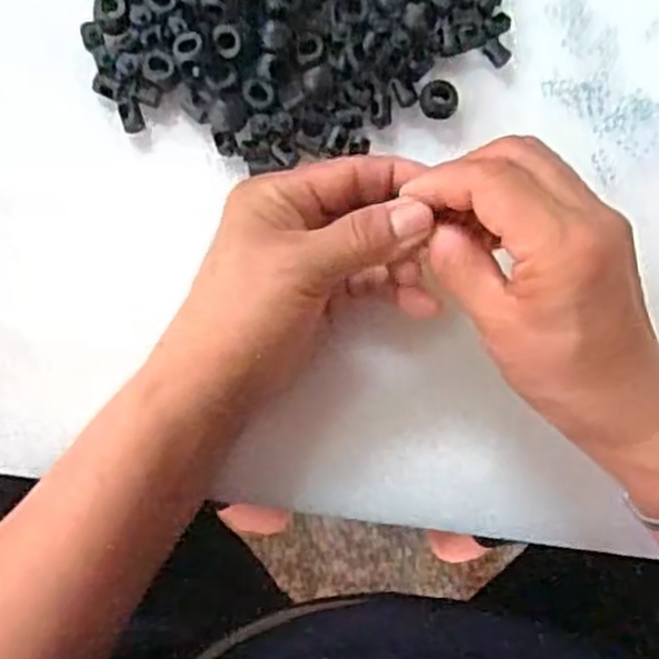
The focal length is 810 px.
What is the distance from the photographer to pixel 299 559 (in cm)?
85.9

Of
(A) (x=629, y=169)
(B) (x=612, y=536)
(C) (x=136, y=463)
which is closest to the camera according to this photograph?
(C) (x=136, y=463)

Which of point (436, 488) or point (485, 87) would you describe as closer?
point (436, 488)

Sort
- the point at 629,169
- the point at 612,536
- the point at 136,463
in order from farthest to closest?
the point at 629,169
the point at 612,536
the point at 136,463

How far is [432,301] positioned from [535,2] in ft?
0.582

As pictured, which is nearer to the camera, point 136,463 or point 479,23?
point 136,463

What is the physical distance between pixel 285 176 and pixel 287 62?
0.263 ft

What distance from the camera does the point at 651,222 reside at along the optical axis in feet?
1.316

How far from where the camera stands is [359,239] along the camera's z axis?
31.7 centimetres

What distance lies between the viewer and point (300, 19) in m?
0.388

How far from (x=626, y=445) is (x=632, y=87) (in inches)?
7.83

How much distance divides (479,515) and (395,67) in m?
0.214

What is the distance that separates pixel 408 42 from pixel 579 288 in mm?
176

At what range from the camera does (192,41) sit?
37.9 cm

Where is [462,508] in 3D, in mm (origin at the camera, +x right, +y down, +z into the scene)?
(62, 84, 368)

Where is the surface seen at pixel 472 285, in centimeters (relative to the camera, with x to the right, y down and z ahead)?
(5.5, -1.6, 31.1)

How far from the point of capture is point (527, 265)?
28.6 cm

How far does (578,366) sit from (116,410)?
0.177 meters

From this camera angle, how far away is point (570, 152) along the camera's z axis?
0.402m

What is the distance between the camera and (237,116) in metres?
0.381

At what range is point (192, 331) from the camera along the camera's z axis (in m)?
0.317

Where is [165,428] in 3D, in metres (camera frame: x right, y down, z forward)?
(-0.063, 0.039, 0.313)

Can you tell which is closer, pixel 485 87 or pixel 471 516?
pixel 471 516
